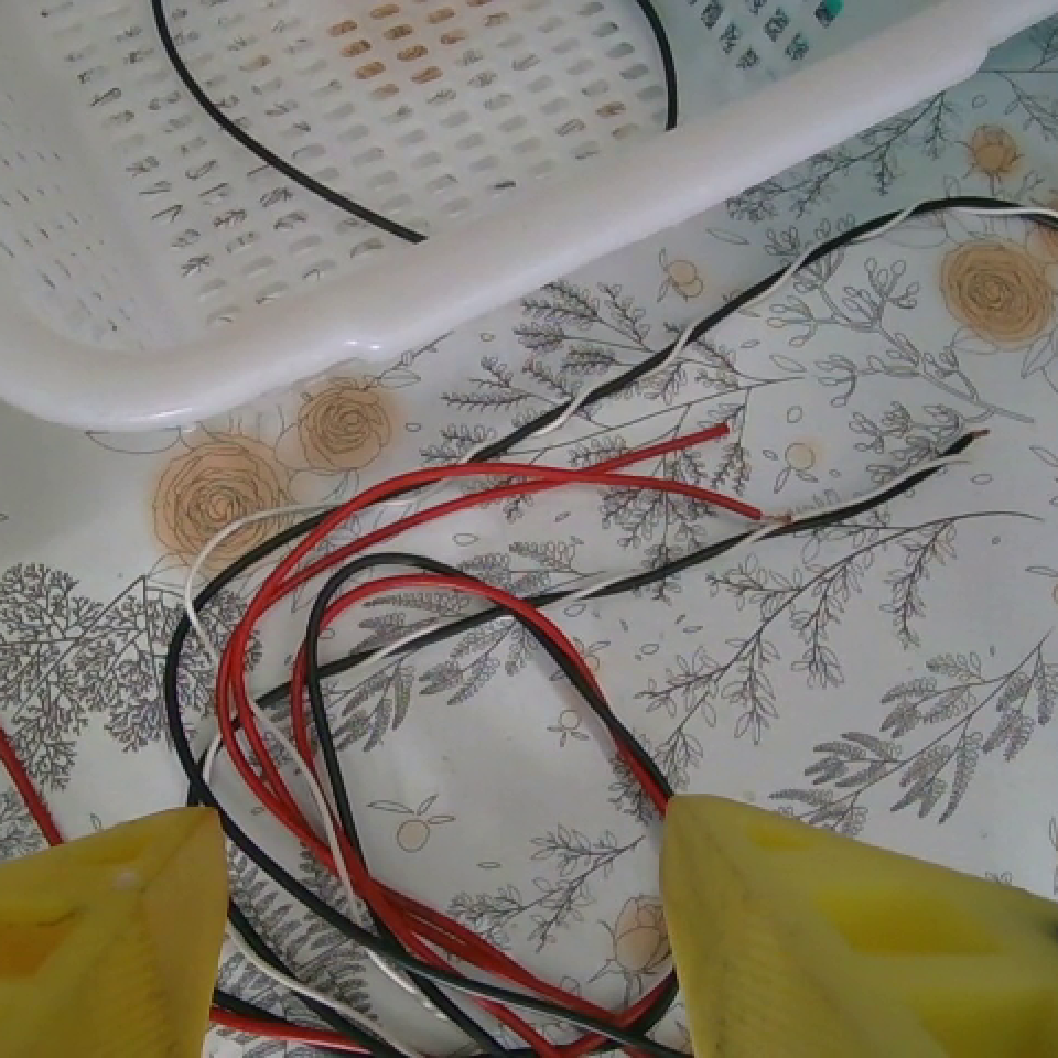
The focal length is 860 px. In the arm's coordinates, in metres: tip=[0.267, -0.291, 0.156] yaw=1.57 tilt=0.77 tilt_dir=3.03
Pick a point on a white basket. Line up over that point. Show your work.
White basket: at (109, 263)
Going straight down, the gripper lands at: (388, 821)
Gap right in the image ≈ -0.078 m
Gap up in the image ≈ 0.148 m
Image right, in the arm's axes = (cos(yaw), sin(yaw)) = (cos(1.57), sin(1.57)) = (0.001, 1.000)
Image up, in the arm's axes = (-sin(yaw), cos(yaw)) = (-1.000, 0.001)
Move = gap right × image right + gap up × image up = -0.078 × (0.001, 1.000) + 0.148 × (-1.000, 0.001) = (-0.148, -0.078) m
Target = tip + move = (0.267, -0.291) + (-0.148, -0.078) = (0.119, -0.369) m
Distance to move = √((-0.148)² + (-0.078)²) = 0.167 m
Lined up to begin with (within 0.02 m)? 0.167 ≥ 0.02, so no
